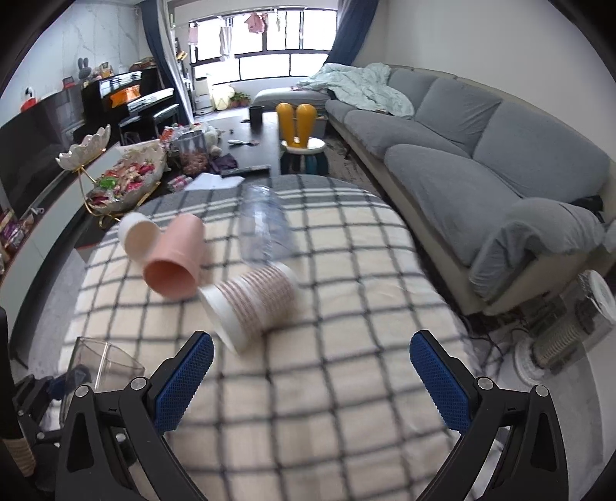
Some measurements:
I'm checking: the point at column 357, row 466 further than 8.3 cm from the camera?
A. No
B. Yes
B

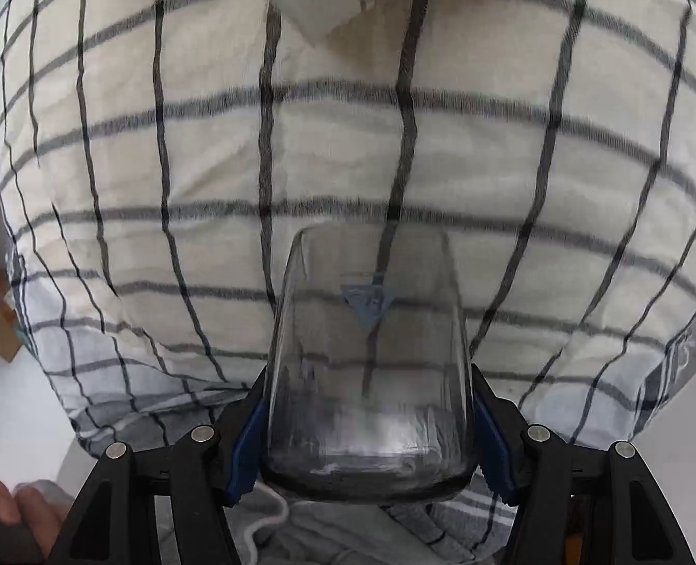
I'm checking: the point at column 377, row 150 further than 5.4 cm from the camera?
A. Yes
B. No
A

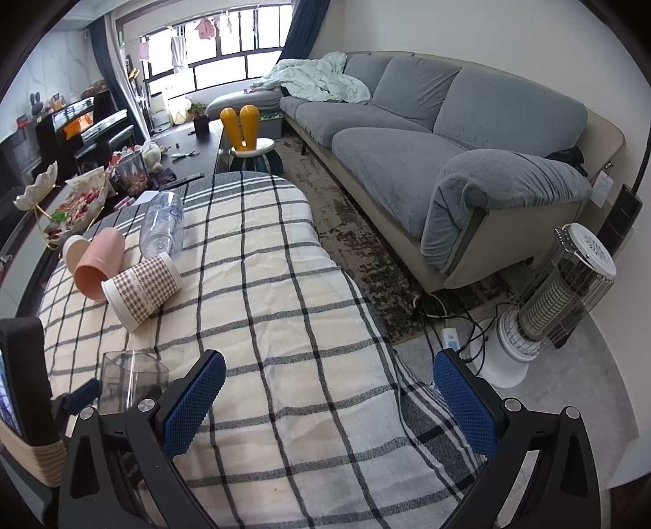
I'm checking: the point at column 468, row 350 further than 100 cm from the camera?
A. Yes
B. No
B

